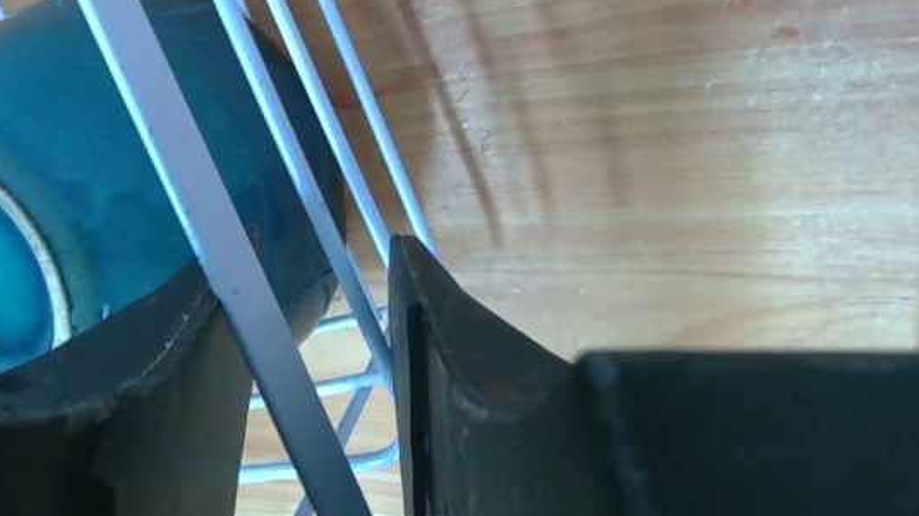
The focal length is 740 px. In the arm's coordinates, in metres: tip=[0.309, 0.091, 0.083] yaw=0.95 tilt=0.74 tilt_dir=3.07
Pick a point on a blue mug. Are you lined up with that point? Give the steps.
Blue mug: pixel (35, 234)
Where the gripper would land if lowered straight down: (438, 158)
Error right in the image: about -0.050 m
Error up in the image: about 0.003 m
Image right, in the arm's axes = (cos(yaw), sin(yaw)) = (cos(0.95), sin(0.95)) = (0.582, 0.813)
Image up, in the arm's axes = (-sin(yaw), cos(yaw)) = (-0.813, 0.582)
Move = error right * image right + error up * image up = -0.050 * (0.582, 0.813) + 0.003 * (-0.813, 0.582) = (-0.032, -0.039) m
Target = tip + move = (0.309, 0.091) + (-0.032, -0.039) = (0.277, 0.052) m
Length of the move = sqrt((-0.032)^2 + (-0.039)^2) = 0.050 m
Lined up (within 0.02 m)? 0.050 >= 0.02, so no
